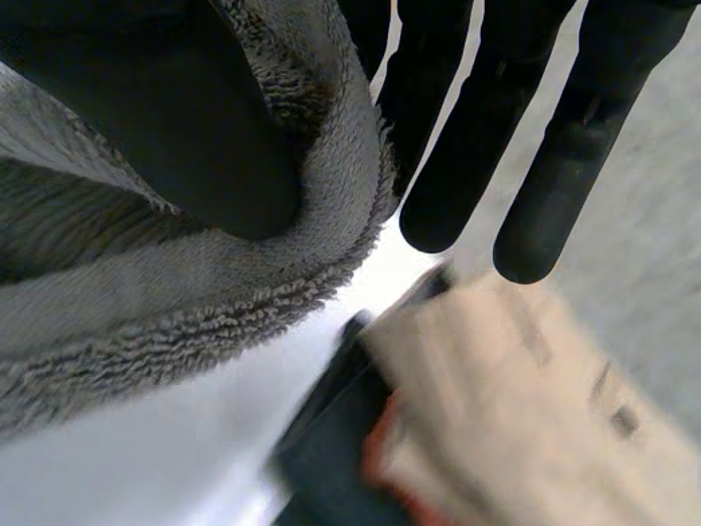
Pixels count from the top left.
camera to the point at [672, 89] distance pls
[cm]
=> roughly 51.5 cm
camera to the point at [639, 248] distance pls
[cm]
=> roughly 57.7 cm
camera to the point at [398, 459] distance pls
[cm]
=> roughly 24.3 cm
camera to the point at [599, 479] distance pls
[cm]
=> roughly 23.2 cm
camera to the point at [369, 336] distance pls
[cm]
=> roughly 26.4 cm
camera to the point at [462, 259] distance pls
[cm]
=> roughly 65.8 cm
